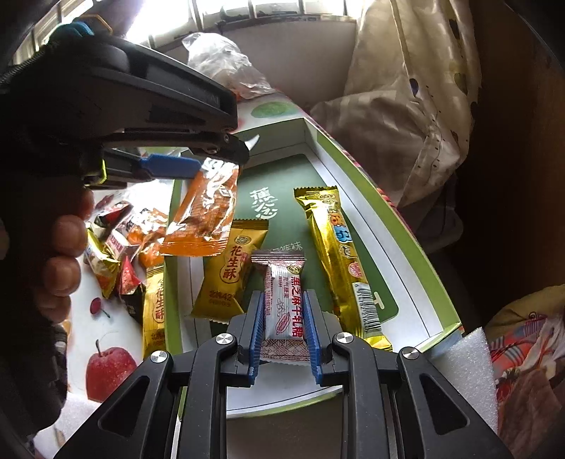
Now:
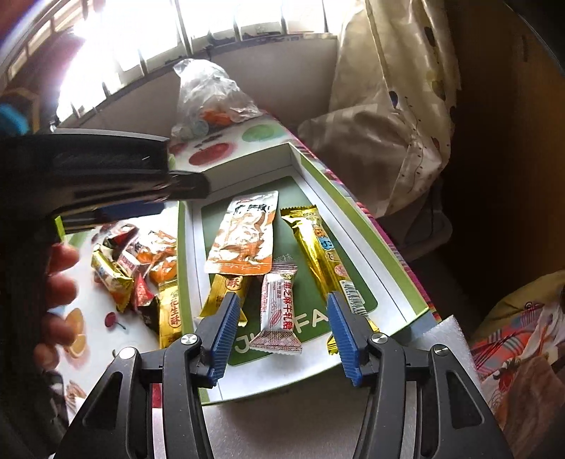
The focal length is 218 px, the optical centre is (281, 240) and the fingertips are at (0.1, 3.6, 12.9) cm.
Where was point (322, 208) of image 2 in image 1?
[340, 191]
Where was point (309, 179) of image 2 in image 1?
[325, 159]
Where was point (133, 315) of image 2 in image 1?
[117, 303]
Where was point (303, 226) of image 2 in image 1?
[318, 210]
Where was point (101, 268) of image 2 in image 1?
[88, 248]
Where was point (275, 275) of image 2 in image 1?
[280, 268]
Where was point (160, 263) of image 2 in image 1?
[151, 245]
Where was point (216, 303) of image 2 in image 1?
[209, 298]
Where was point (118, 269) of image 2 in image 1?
[106, 250]
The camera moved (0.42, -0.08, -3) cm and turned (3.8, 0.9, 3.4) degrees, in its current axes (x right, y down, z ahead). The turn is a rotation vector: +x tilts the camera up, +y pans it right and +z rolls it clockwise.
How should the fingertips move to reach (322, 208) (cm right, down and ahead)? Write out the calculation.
Same point in image 1: (340, 191)
Lens distortion: too large to triangulate
Depth by eye ~ 21.7 cm
Right of the camera = (x - centre x) * depth / focal length = (322 - 281) * 21.7 / 218 = 4.1 cm
Down from the camera = (y - centre y) * depth / focal length = (208 - 240) * 21.7 / 218 = -3.2 cm
From the fingertips = (right, down, depth) - fingertips = (4.1, -3.2, 21.7) - (0.1, 3.6, 12.9) = (4.0, -6.8, 8.8) cm
Between the fingers? no
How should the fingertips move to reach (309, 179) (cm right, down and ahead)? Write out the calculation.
Same point in image 1: (325, 159)
Lens distortion: small
With the camera's turn undone = (325, 159) rotated by (-3.8, -0.9, -3.4) degrees = (316, 173)
Shift in x = 316 - 309 = 7 px, too small to triangulate
Depth by eye ~ 23.7 cm
Right of the camera ~ 3.1 cm
Down from the camera ~ -6.9 cm
From the fingertips = (right, down, depth) - fingertips = (3.1, -6.9, 23.7) - (0.1, 3.6, 12.9) = (3.0, -10.5, 10.8) cm
Between the fingers? no
